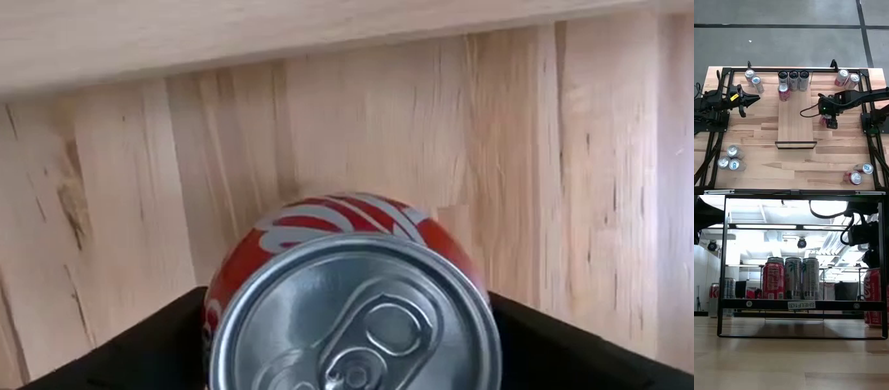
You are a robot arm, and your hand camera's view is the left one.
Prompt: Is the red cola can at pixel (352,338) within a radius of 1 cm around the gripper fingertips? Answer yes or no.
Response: no

